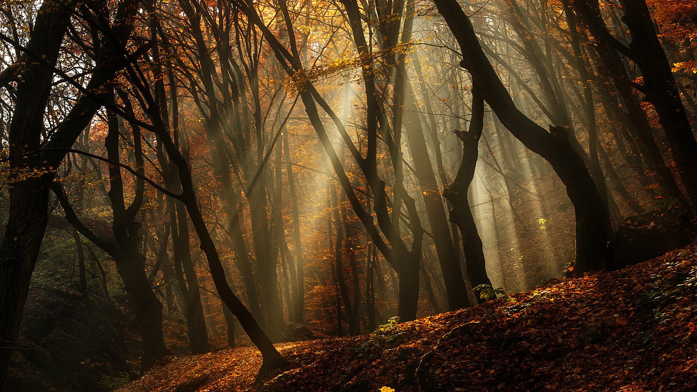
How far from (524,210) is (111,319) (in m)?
23.0

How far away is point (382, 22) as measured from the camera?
9.20m

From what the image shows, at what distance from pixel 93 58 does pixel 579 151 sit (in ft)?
44.3

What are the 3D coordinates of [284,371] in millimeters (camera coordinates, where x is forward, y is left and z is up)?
(7963, 1095, -2972)

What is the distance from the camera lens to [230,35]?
1823 cm

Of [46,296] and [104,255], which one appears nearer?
[46,296]

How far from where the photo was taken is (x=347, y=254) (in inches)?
780

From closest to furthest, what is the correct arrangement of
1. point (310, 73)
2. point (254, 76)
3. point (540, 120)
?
1. point (310, 73)
2. point (254, 76)
3. point (540, 120)

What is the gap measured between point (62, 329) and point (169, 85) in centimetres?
1146

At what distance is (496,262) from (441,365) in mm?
21212

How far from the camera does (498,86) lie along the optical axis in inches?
324

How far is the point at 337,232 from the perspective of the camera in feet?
57.0

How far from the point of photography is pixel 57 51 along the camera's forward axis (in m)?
9.42

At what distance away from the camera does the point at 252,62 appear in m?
13.5

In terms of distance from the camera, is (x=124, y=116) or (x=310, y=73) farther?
(x=310, y=73)

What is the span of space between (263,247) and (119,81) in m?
5.87

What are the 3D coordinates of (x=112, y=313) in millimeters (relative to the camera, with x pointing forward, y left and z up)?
(21109, 10734, -5346)

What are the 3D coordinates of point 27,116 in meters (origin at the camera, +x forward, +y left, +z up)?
(8.99, 6.21, 1.54)

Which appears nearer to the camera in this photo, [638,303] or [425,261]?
[638,303]

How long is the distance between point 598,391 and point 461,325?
207 cm

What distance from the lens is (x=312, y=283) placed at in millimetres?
25704

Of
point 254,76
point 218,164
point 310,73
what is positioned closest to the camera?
point 310,73

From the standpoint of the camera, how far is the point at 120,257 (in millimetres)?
12530
